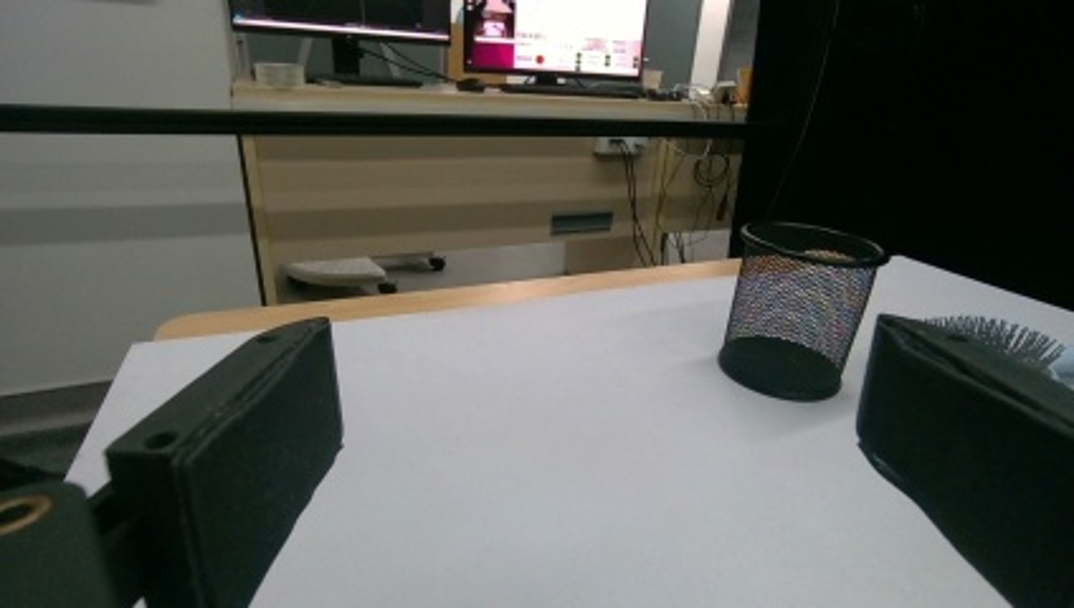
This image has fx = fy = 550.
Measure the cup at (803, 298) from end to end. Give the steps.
Actual size: about 12.4 cm
Endpoints: (786, 399), (816, 227)
Size in the image = sqrt((816 - 786)^2 + (399 - 227)^2) = 175 px
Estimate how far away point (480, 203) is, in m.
1.548
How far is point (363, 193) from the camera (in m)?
1.409
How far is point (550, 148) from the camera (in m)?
1.548
